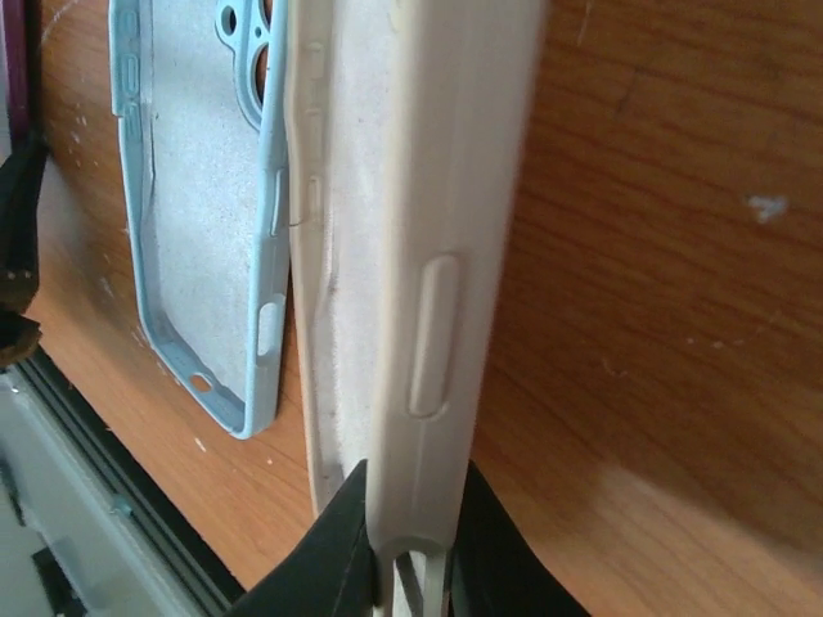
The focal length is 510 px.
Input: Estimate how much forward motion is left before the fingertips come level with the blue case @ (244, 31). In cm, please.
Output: 7 centimeters or so.
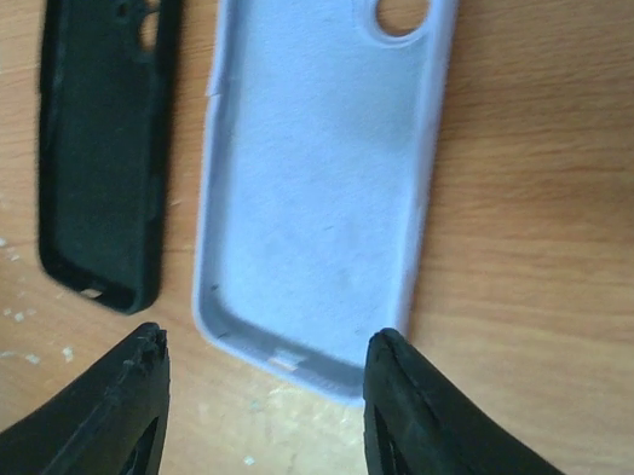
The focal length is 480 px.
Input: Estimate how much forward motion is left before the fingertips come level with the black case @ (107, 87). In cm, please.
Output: 13 centimeters or so.
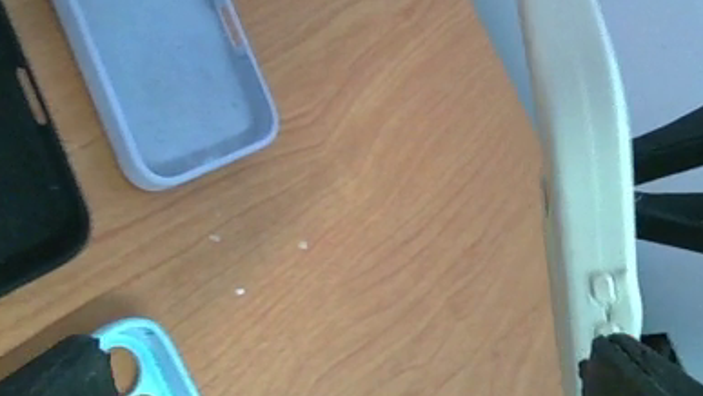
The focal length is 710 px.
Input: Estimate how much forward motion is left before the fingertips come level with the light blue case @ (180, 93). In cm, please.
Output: 19 centimeters or so.
